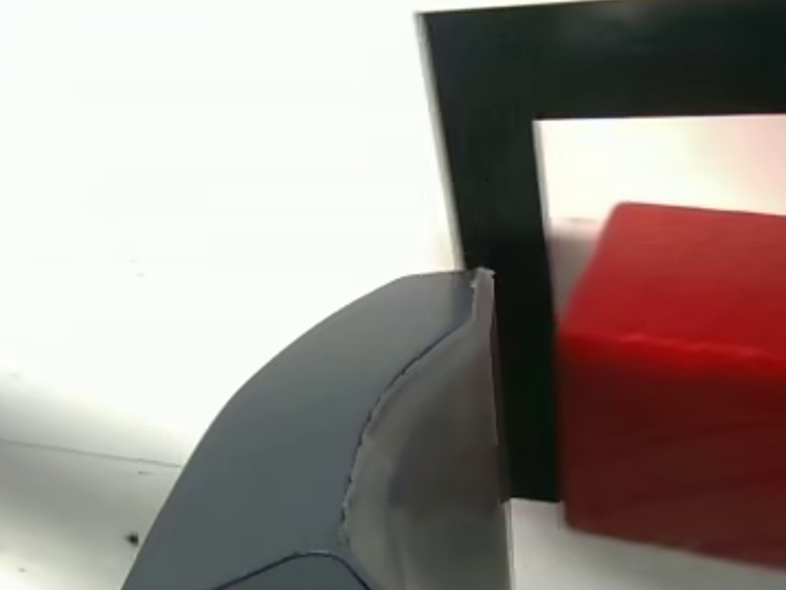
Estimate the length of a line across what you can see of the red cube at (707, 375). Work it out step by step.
Physical size ≈ 5.4 cm
Endpoints: (679, 547), (735, 214)
Size in the image = sqrt((735 - 679)^2 + (547 - 214)^2) = 338 px
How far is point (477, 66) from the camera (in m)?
0.141
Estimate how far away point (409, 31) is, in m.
0.141
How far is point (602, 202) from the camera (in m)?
0.148
